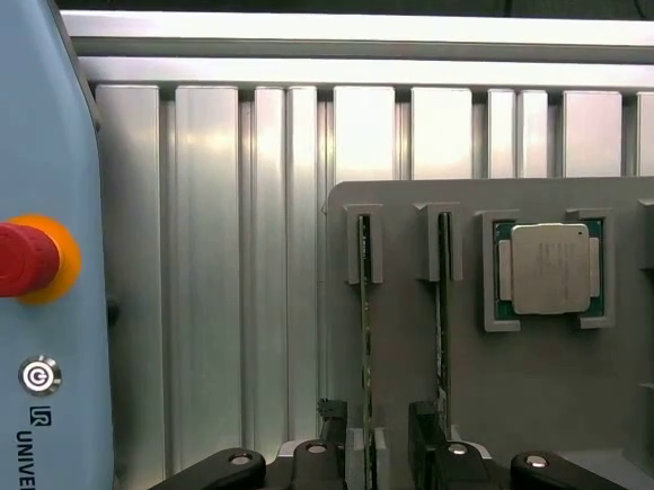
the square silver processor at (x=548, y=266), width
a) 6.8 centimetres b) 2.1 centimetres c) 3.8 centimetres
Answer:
c
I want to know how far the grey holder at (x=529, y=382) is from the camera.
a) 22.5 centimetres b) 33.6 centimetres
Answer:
a
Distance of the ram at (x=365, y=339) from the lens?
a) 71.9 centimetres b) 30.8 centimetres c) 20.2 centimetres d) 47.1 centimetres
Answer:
c
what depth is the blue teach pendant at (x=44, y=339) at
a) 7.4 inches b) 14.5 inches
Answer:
a
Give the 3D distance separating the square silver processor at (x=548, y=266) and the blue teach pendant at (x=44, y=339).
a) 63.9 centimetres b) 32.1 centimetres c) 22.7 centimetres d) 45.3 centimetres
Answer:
c
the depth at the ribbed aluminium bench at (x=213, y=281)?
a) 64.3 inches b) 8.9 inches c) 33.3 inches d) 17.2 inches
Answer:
b
